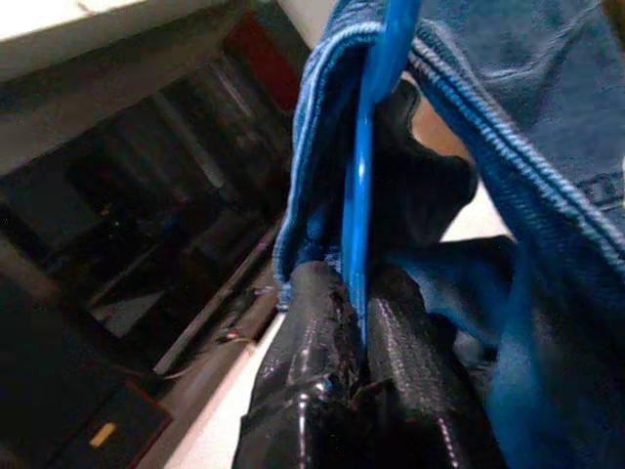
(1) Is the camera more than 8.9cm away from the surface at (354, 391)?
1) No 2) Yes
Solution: 1)
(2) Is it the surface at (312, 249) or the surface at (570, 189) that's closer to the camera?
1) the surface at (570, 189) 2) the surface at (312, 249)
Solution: 1)
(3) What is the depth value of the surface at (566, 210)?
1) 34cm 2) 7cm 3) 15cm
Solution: 2)
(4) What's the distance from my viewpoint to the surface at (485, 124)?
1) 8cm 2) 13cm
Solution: 1)
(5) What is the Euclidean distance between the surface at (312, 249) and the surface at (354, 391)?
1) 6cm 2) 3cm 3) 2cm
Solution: 1)
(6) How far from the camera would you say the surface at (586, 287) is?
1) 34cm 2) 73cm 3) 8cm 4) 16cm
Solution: 3)
